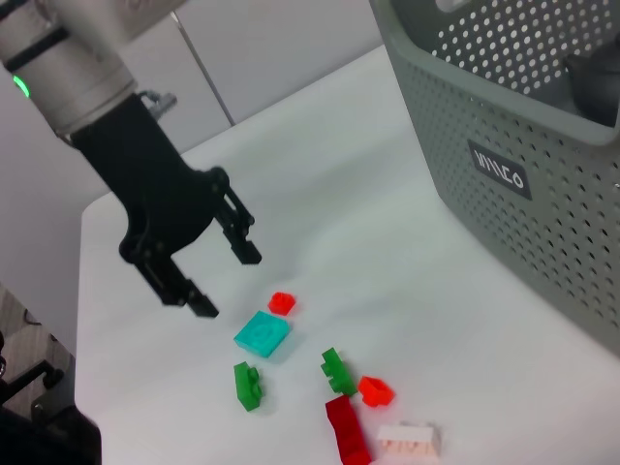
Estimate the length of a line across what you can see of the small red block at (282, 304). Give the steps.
Real span ≈ 1.9 cm
Opposite edges: (269, 302), (293, 306)
Span in pixels = sqrt((293 - 269)^2 + (306 - 302)^2) = 24 px
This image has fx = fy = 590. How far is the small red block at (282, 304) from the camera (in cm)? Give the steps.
Depth = focal length * real span / span in pixels = 590 * 1.9 / 24 = 46.7 cm
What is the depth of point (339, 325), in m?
0.426
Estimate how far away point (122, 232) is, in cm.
69.3
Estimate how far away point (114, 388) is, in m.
0.477
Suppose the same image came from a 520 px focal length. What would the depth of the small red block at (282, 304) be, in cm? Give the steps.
Depth = focal length * real span / span in pixels = 520 * 1.9 / 24 = 41.2 cm
